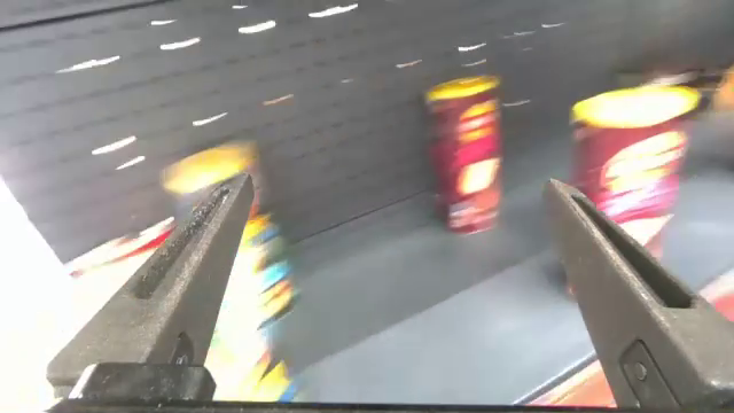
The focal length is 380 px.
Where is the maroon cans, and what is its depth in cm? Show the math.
Pixel: (466, 155)
Endpoints: (462, 79), (467, 233)
Size in pixels = √((467 - 462)² + (233 - 79)²) = 154 px
Actual size ≈ 21.1 cm
Depth = focal length · actual size / size in pixels = 380 · 21.1 / 154 = 52.1 cm
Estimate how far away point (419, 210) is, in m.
0.57
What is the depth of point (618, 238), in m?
0.09
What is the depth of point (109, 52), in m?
0.34
